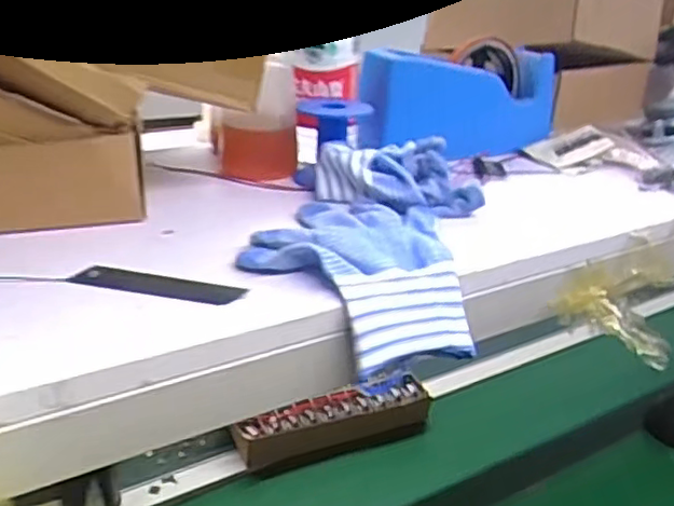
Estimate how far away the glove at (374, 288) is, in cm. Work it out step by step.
Edge pixels: (234, 264), (453, 264)
Actual size ≈ 14.0 cm
Apparent size = 453 - 234 = 219 px
Focal length ≈ 690 px
Depth = focal length * actual size / apparent size = 690 * 14.0 / 219 = 44.1 cm
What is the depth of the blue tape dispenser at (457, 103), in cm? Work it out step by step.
Edge pixels: (357, 95), (554, 93)
Actual size ≈ 19.0 cm
Apparent size = sqrt((554 - 357)^2 + (95 - 93)^2) = 197 px
Depth = focal length * actual size / apparent size = 690 * 19.0 / 197 = 66.5 cm
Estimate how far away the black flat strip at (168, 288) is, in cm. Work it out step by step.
Edge pixels: (76, 273), (240, 298)
Actual size ≈ 9.5 cm
Apparent size = sqrt((240 - 76)^2 + (298 - 273)^2) = 166 px
Depth = focal length * actual size / apparent size = 690 * 9.5 / 166 = 39.5 cm
